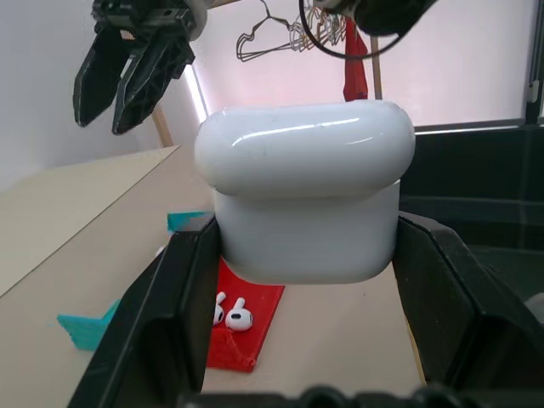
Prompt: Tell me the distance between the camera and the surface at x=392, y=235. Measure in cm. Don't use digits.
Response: Nine centimetres.

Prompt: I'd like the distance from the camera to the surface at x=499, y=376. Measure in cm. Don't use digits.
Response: Six centimetres.

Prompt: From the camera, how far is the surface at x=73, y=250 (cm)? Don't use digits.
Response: Forty centimetres.

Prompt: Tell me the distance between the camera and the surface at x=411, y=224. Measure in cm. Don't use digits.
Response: Eight centimetres.

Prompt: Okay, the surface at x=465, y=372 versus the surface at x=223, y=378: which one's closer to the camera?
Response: The surface at x=465, y=372.

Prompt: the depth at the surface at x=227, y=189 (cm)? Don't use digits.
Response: Eight centimetres.

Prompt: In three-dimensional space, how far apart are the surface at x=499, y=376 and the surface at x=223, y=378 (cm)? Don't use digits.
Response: Seventeen centimetres.

